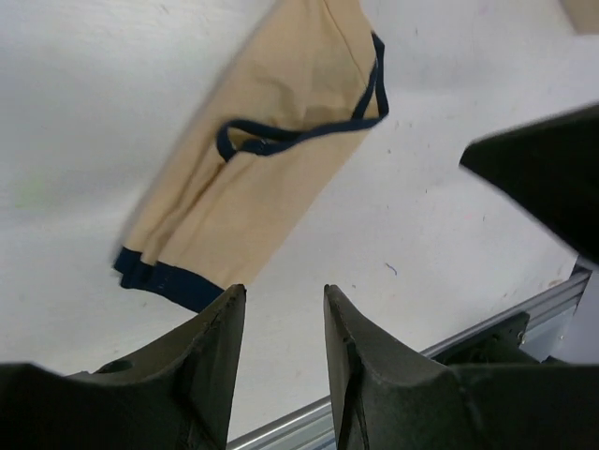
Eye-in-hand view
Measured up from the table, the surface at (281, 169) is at 2.1 cm.
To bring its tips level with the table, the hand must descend 10.1 cm.
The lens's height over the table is 21.1 cm.
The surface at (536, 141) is 12.7 cm above the table.
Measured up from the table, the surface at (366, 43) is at 1.6 cm.
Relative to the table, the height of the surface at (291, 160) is 2.1 cm.
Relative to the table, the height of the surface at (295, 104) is 1.6 cm.
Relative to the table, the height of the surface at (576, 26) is 0.0 cm.
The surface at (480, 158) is 10.5 cm above the table.
